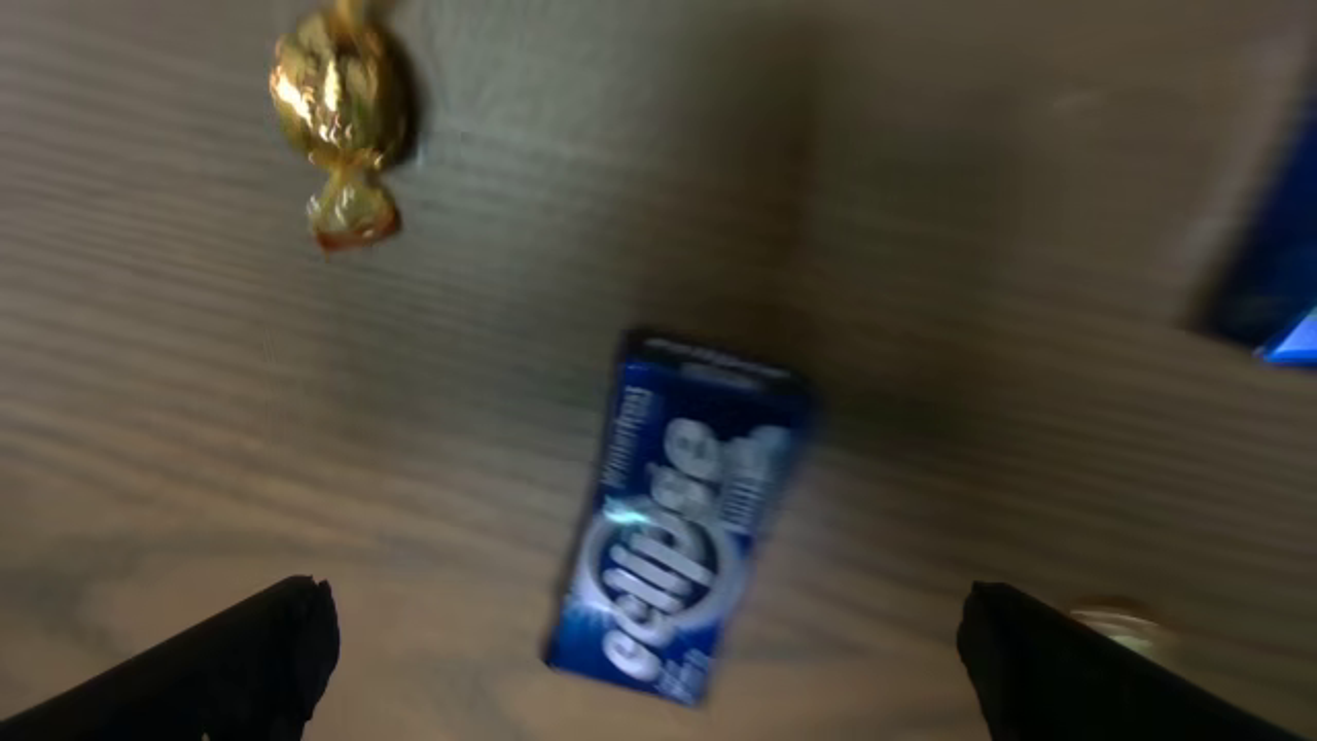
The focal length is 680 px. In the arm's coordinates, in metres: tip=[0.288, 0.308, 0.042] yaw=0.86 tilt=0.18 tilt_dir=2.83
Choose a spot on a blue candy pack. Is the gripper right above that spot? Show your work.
Blue candy pack: at (680, 513)
Spot straight below the gripper: (673, 460)
Offset right in the picture ≈ 0.002 m
Offset up in the picture ≈ -0.013 m
Picture right, in the arm's axes = (cos(yaw), sin(yaw)) = (cos(0.86), sin(0.86)) = (0.652, 0.758)
Picture up, in the arm's axes = (-sin(yaw), cos(yaw)) = (-0.758, 0.652)
Move = offset right × picture right + offset up × picture up = 0.002 × (0.652, 0.758) + (-0.013) × (-0.758, 0.652) = (0.011, -0.007) m
Target = tip + move = (0.288, 0.308) + (0.011, -0.007) = (0.299, 0.301) m
Distance to move = √(0.011² + (-0.007)²) = 0.013 m
Lined up (within 0.02 m)? 0.013 < 0.02, so yes
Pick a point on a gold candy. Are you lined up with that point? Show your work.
Gold candy: at (338, 103)
Spot straight below the gripper: (673, 460)
Offset right in the picture ≈ -0.060 m
Offset up in the picture ≈ 0.067 m
Picture right, in the arm's axes = (cos(yaw), sin(yaw)) = (cos(0.86), sin(0.86)) = (0.652, 0.758)
Picture up, in the arm's axes = (-sin(yaw), cos(yaw)) = (-0.758, 0.652)
Move = offset right × picture right + offset up × picture up = -0.060 × (0.652, 0.758) + 0.067 × (-0.758, 0.652) = (-0.090, -0.002) m
Target = tip + move = (0.288, 0.308) + (-0.090, -0.002) = (0.198, 0.306) m
Distance to move = √((-0.090)² + (-0.002)²) = 0.090 m
Lined up (within 0.02 m)? 0.090 ≥ 0.02, so no
